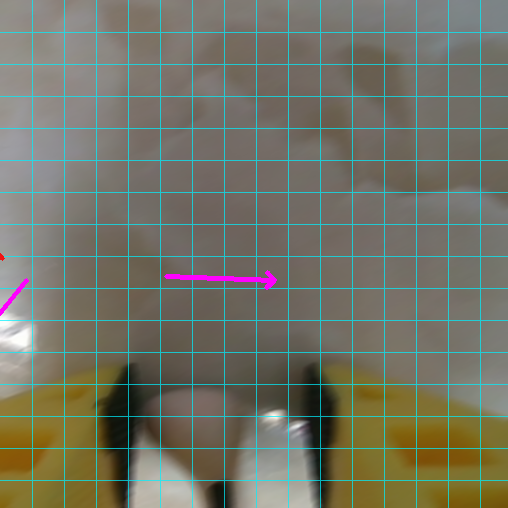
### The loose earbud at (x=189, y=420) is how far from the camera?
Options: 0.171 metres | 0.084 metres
0.084 metres

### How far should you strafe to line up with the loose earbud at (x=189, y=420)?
Left: 0.005 metres.

